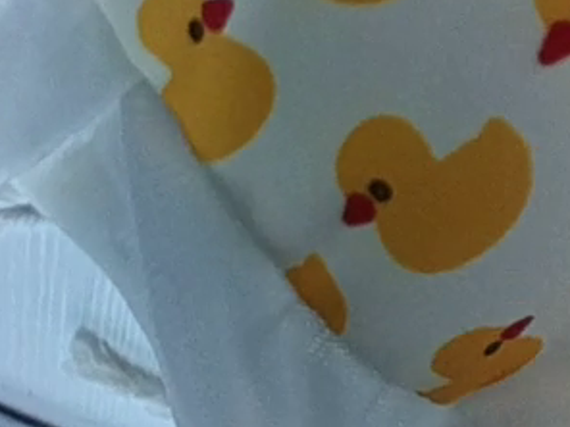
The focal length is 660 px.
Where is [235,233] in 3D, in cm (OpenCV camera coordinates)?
(-0.8, 0.3, 10.6)

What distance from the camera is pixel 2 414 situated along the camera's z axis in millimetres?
267

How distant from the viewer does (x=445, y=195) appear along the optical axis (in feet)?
0.327

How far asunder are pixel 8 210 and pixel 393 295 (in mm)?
172

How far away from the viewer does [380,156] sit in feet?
0.327

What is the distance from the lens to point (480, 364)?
0.357 feet

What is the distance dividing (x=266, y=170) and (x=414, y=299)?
0.032 m

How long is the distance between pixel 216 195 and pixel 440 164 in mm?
36

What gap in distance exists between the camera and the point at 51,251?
23.8 cm

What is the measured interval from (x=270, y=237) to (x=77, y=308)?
0.161m

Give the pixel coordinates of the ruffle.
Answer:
[262,393]

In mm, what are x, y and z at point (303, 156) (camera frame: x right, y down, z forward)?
(3, -9, 102)

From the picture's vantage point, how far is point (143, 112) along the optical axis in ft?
0.355

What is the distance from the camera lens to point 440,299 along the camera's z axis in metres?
0.106

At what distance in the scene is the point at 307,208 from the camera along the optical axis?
4.15 inches
